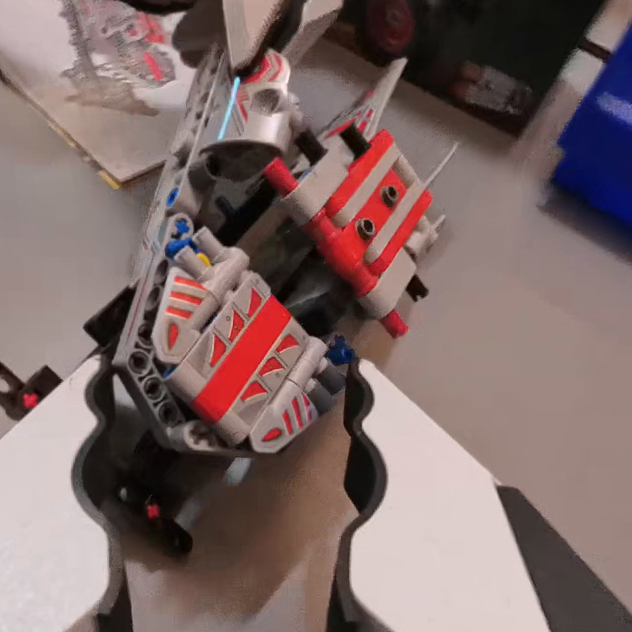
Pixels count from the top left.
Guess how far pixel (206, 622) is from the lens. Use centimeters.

15.5 centimeters

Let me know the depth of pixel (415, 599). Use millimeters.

69 millimeters

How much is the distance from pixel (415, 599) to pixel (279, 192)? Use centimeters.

10.8 centimeters

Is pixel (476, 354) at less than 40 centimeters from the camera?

yes

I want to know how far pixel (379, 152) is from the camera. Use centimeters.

17.4 centimeters

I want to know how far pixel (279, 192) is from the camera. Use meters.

0.149 meters

